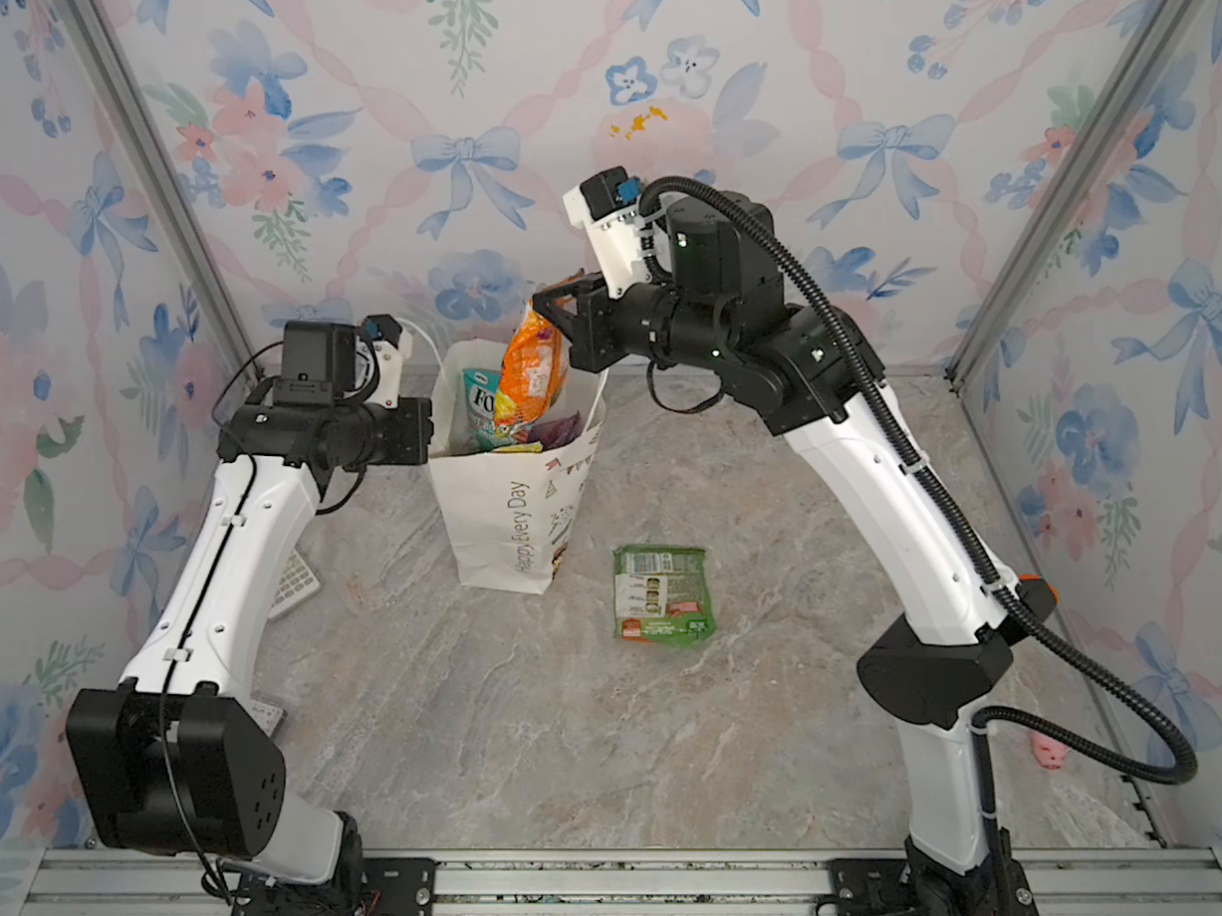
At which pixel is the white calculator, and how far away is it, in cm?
(298, 582), 97.1 cm
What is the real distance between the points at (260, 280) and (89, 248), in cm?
28.6
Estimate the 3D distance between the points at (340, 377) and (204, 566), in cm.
21.0
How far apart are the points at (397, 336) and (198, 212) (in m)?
0.504
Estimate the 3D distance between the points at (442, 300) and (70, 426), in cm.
53.4
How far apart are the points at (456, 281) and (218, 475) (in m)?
0.677
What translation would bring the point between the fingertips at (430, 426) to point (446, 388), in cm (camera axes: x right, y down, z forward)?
1.0, -4.6, 5.1
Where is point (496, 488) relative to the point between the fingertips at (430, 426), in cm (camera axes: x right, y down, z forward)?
7.4, 6.8, -1.2
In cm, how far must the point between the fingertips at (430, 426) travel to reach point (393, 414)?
10.5
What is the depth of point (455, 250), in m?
1.100
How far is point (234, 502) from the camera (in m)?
0.513
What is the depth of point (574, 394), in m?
1.206
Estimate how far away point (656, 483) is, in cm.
109.3
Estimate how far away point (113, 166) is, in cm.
90.9
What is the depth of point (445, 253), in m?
1.089
